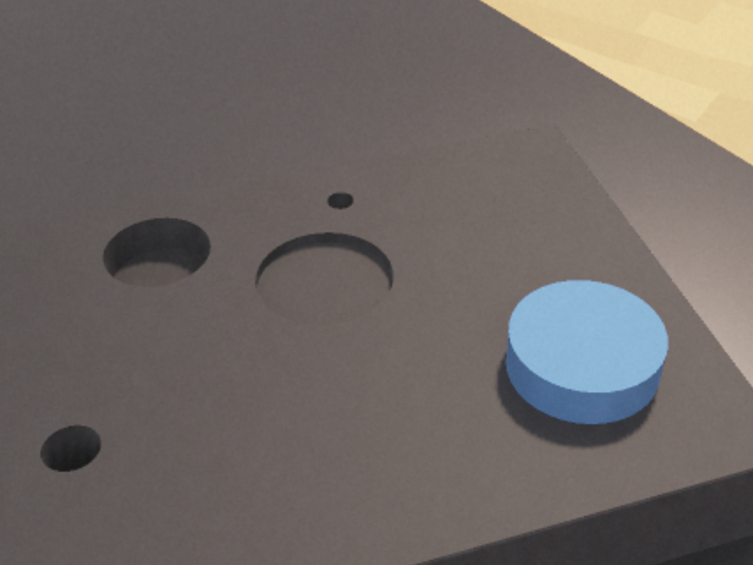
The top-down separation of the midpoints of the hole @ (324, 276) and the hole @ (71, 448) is 0.08 m.
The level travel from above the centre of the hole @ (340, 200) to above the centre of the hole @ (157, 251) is 0.05 m.
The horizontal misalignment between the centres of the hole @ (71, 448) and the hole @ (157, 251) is 0.07 m.
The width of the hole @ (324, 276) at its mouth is 0.04 m.
